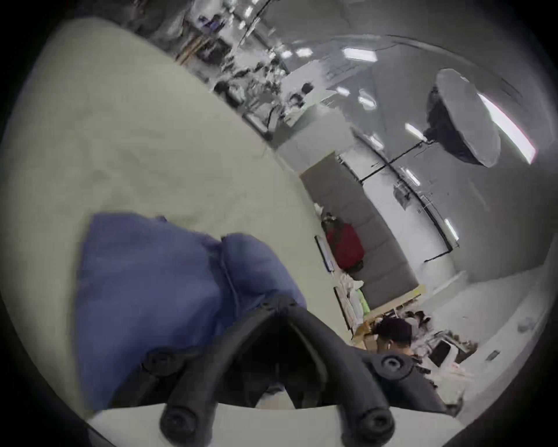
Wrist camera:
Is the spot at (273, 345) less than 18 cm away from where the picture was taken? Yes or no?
Yes
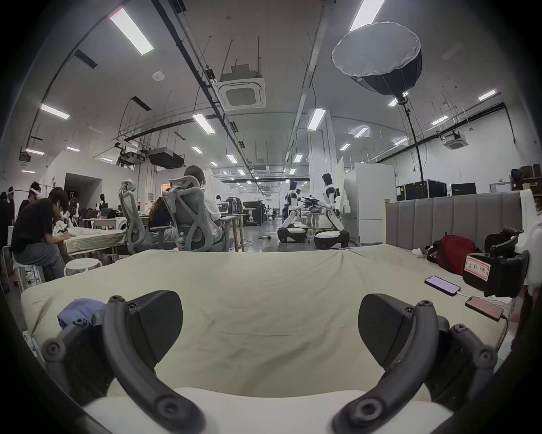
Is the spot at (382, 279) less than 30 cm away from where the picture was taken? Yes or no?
No
